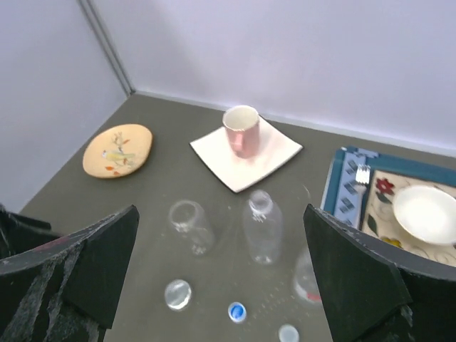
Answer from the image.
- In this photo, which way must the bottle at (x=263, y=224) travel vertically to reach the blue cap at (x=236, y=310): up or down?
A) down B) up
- A
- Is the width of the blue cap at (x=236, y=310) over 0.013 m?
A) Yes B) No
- A
